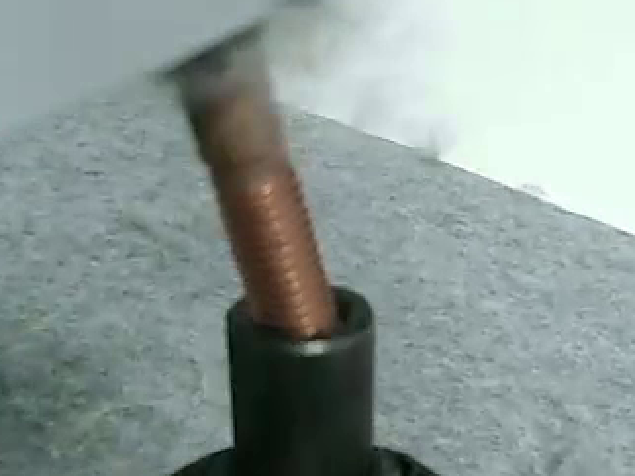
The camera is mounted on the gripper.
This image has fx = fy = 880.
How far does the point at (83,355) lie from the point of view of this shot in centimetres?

30.6 cm

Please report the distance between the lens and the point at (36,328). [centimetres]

31.6 cm

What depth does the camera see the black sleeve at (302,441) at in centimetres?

11.1 cm

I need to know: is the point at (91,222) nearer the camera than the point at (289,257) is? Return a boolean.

False

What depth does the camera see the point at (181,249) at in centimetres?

37.4 cm

